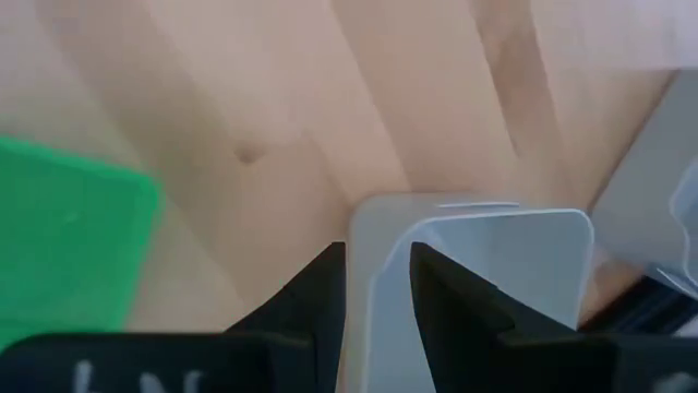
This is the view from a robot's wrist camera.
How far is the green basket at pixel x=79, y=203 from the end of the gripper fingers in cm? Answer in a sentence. The separation between the fingertips and the green basket measures 17.8 cm.
